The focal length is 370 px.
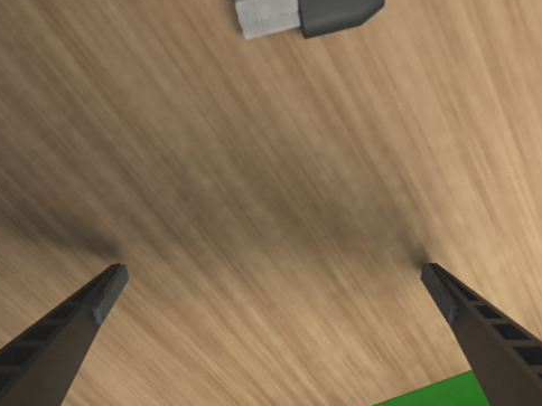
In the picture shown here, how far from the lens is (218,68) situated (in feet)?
0.356

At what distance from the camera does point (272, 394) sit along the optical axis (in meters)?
0.162

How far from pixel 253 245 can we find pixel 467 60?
86 mm

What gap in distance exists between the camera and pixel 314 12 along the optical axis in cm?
9.1

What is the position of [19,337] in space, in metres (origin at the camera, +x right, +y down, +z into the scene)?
(-0.062, 0.033, 0.089)

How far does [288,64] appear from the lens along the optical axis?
0.107 meters

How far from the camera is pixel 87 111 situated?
11.5 cm

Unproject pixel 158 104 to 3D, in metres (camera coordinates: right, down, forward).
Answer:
(-0.034, -0.030, 0.113)

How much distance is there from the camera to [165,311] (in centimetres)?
14.6

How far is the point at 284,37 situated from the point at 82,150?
73mm

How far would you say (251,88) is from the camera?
11.0 centimetres

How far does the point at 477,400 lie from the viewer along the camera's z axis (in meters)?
0.138

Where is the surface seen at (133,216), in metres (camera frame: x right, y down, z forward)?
(-0.048, 0.005, 0.129)

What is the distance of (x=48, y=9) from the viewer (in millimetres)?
105
